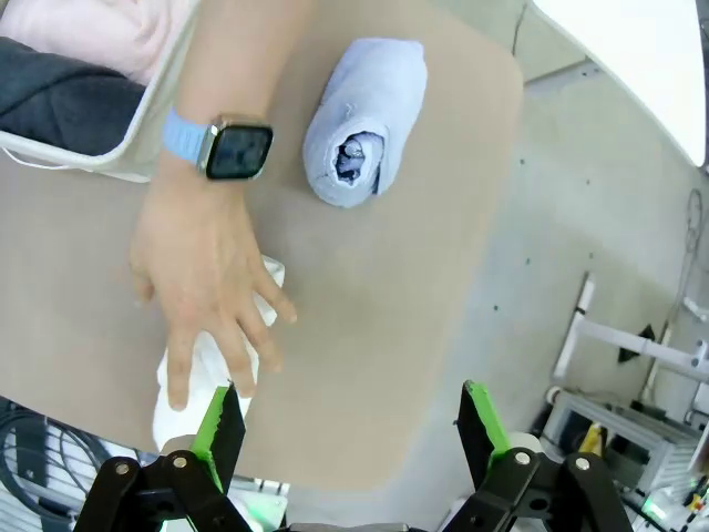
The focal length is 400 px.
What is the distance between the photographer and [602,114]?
1550 millimetres

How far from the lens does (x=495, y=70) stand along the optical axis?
39.6cm

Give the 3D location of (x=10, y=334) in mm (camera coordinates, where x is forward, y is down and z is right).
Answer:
(309, 62, -362)

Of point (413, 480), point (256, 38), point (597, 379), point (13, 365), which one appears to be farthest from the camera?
point (597, 379)

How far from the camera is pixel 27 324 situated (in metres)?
0.31

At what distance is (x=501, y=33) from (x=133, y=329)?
1637 millimetres

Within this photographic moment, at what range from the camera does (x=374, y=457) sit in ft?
1.46

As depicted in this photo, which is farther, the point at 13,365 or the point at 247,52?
the point at 13,365

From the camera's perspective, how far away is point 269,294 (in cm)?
31.6

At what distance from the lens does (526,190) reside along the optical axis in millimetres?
1496

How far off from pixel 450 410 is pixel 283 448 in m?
1.28

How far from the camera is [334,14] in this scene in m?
0.34

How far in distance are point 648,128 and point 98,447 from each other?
2.52m

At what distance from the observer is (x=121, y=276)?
336 mm

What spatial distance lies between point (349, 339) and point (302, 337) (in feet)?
0.16

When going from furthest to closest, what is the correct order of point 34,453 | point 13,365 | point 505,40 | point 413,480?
point 413,480 > point 505,40 > point 34,453 > point 13,365

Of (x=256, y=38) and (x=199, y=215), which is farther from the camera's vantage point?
(x=199, y=215)

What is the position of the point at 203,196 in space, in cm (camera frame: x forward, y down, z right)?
(23.3, -4.8, -9.3)

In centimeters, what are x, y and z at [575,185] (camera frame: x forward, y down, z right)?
(156.4, -39.2, 97.0)

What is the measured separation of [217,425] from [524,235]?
160.6 centimetres

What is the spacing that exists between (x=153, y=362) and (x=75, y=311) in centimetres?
9.5

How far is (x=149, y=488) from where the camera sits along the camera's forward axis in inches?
3.33

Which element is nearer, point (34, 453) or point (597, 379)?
point (34, 453)
